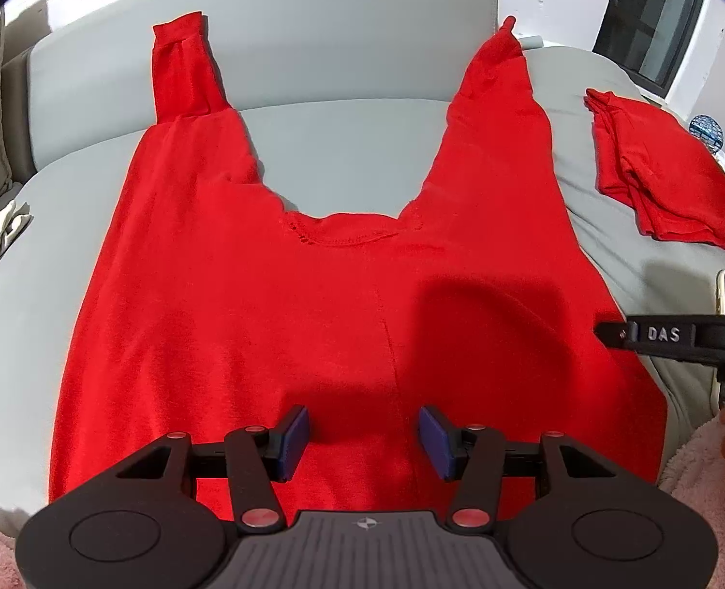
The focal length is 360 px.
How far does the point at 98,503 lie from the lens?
4.7 centimetres

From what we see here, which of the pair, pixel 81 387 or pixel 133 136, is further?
pixel 133 136

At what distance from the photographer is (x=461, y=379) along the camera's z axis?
188 millimetres

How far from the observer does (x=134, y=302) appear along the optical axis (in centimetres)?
21.7

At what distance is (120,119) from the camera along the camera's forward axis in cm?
44.1

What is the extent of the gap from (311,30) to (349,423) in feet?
1.769

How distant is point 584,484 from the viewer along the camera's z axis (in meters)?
0.057

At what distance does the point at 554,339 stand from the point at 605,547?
0.184 metres

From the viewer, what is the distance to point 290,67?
18.08 inches

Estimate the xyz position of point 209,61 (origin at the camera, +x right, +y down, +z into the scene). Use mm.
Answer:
(-233, -359, 425)

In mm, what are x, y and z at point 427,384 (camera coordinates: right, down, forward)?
(35, 48, 185)

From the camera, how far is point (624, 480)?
0.177ft

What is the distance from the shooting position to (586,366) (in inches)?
7.52

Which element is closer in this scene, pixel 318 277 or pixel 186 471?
pixel 186 471

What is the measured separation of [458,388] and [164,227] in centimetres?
26.3

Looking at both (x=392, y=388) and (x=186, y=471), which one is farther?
(x=392, y=388)

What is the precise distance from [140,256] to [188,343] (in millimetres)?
106

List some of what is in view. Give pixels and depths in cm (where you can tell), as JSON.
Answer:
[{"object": "blue mesh ball", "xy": [708, 130]}, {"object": "folded garment", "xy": [662, 170], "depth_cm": 25.7}, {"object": "grey cushioned seat", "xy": [339, 147]}]
